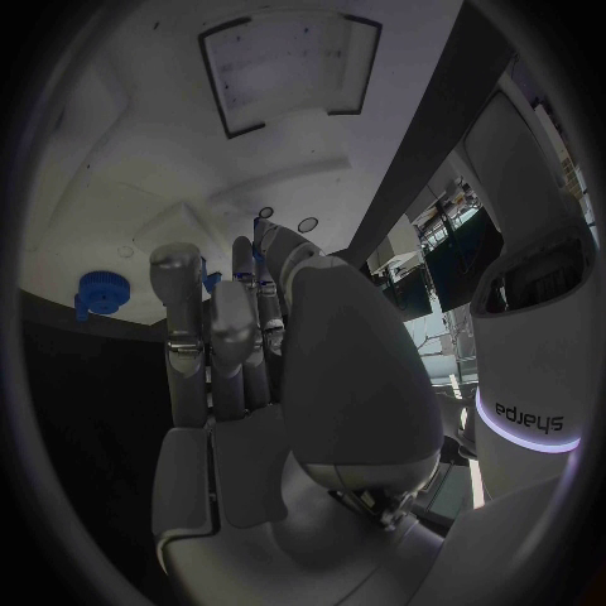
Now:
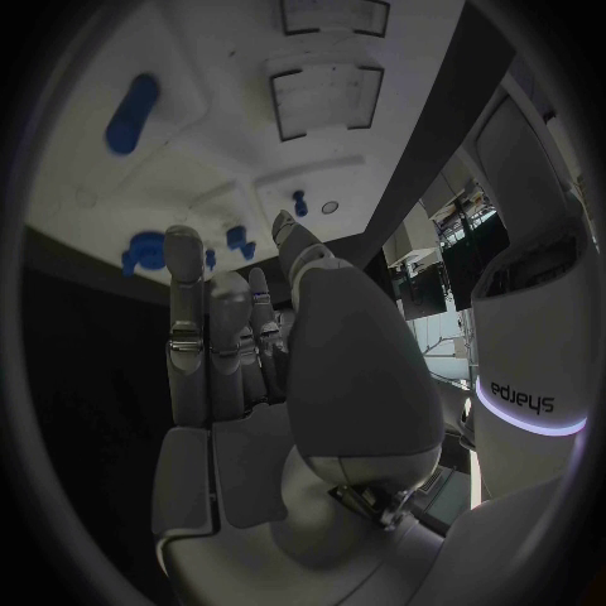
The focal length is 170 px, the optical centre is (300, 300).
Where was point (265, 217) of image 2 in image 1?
[229, 243]
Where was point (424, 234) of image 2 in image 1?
[406, 239]
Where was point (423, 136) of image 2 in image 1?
[419, 133]
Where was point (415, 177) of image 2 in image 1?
[407, 182]
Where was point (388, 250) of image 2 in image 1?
[371, 259]
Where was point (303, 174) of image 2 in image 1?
[270, 186]
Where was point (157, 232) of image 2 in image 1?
[104, 271]
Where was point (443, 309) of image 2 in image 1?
[428, 311]
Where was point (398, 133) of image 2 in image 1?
[391, 128]
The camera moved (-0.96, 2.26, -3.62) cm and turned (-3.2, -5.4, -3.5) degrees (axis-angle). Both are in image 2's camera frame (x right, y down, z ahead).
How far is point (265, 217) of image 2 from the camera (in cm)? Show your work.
Same point in image 1: (229, 243)
Lens distortion: too large to triangulate
Estimated depth ≈ 19.2 cm
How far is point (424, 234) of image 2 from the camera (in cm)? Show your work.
Same point in image 1: (406, 239)
Lens distortion: too large to triangulate
Estimated depth ≈ 133.1 cm
